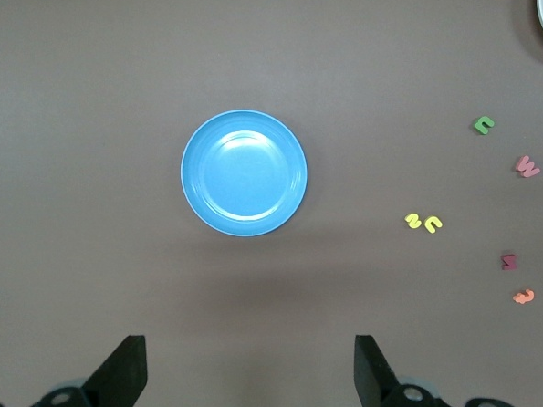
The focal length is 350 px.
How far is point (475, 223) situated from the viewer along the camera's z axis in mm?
575

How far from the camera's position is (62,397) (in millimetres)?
102

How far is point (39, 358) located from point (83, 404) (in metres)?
0.685

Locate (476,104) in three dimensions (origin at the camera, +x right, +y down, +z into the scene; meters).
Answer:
(0.321, -0.155, 0.549)

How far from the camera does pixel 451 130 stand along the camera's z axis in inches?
21.87

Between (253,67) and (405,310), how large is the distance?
1.559ft

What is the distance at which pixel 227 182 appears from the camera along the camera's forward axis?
57.3cm

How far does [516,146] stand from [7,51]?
818mm

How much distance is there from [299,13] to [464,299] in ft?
1.768

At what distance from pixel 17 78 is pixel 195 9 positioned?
30.6cm

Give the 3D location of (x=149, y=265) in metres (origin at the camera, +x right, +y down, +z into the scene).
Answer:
(-0.209, 0.105, 0.603)

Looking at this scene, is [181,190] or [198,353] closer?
[181,190]

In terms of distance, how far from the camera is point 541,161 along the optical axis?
0.557m

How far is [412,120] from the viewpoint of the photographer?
1.823ft

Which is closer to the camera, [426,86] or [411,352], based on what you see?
[426,86]

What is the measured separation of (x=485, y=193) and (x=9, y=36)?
2.615 feet

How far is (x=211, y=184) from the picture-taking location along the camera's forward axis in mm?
573

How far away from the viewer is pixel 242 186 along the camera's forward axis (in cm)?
57.3

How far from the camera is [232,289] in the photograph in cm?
60.4

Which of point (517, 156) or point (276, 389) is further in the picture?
point (276, 389)

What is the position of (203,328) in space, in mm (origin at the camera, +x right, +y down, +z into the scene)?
(-120, 219, 616)
